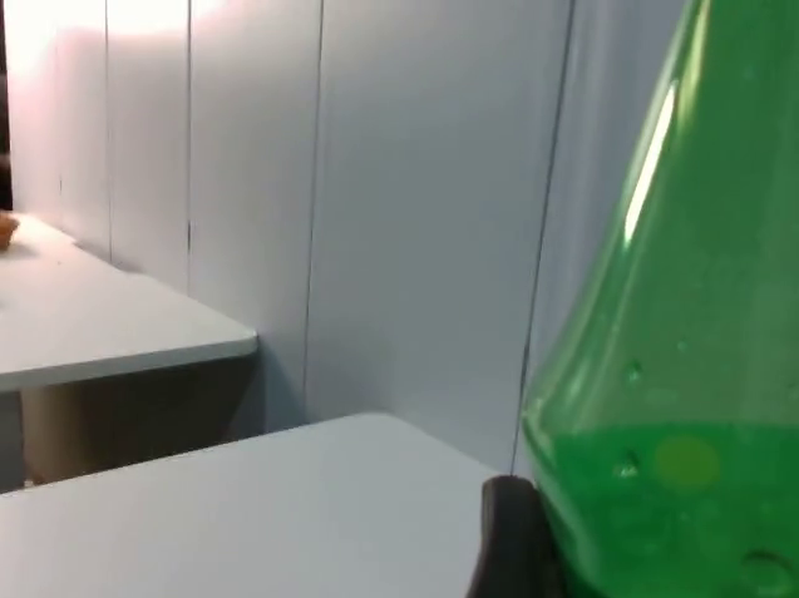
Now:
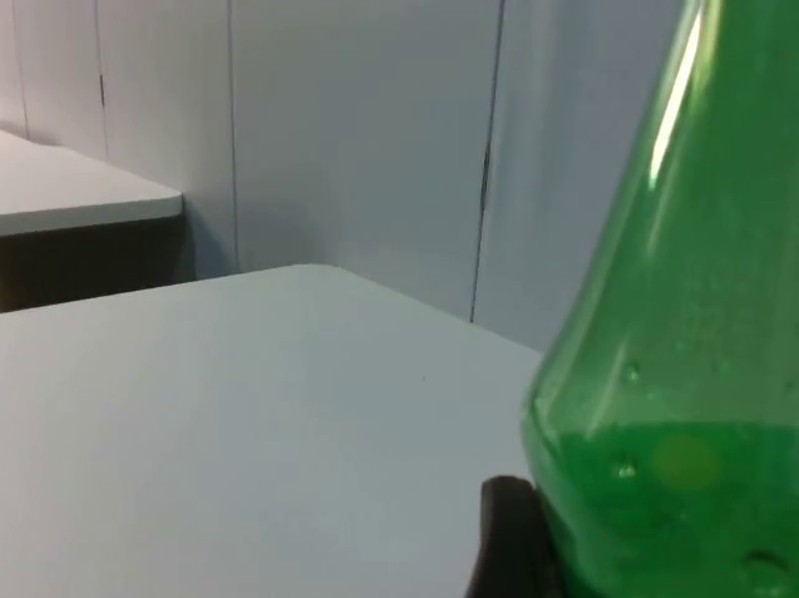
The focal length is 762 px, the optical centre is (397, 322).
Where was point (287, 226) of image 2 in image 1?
[352, 371]
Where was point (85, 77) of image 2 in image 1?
[173, 221]
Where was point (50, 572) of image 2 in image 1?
out of view
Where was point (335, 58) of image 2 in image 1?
[400, 248]
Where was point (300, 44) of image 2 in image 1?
[371, 232]
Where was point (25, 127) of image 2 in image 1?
[109, 249]
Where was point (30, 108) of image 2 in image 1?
[117, 236]
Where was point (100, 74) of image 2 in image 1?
[188, 221]
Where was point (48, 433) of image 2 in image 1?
[199, 578]
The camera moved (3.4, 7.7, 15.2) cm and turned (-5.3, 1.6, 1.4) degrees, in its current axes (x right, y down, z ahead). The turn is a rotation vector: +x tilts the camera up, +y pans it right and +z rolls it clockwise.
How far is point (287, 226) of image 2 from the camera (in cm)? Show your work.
Match in image 1: (352, 371)
Lens distortion: small
Corrected for the turn = (352, 371) rotated by (5.3, -1.6, -1.4) degrees = (331, 302)
Shift in y = 302 - 226 = 76 px
Pixels from centre = 302 - 322 = -20 px
Depth = (focal length × move down - pixels from centre × move ahead) / shift = (762 × 7.7 - (-20) × 15.2) / 76 = (5867.4 - (-304)) / 76 = 6171.4 / 76 = 81.2 cm
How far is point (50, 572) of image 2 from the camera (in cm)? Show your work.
Match in image 1: out of view, so can't triangulate
Depth ≈ 31.4 cm
